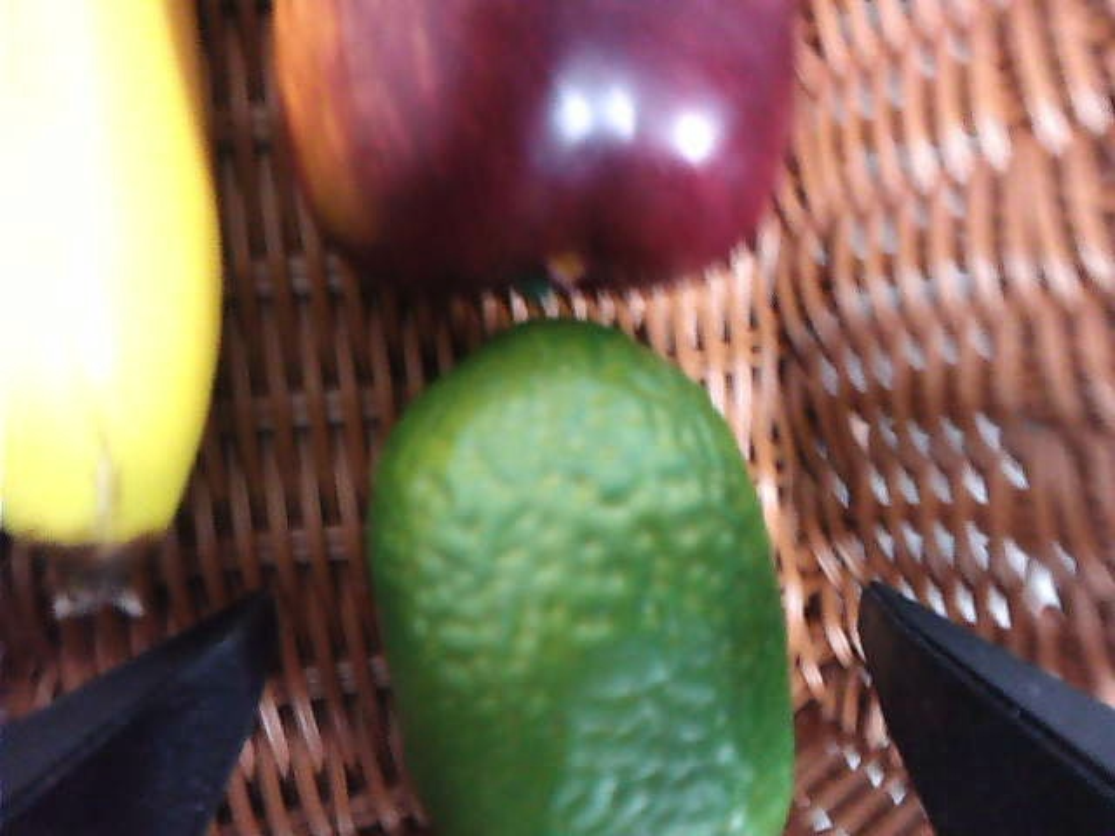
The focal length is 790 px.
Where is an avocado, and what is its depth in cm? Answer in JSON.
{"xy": [586, 593], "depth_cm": 8.9}
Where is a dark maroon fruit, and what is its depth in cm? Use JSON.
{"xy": [539, 129], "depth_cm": 8.3}
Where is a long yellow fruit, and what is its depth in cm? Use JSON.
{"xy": [98, 262], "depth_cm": 8.9}
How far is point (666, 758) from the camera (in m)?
0.09
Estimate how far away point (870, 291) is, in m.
0.14
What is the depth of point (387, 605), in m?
0.10
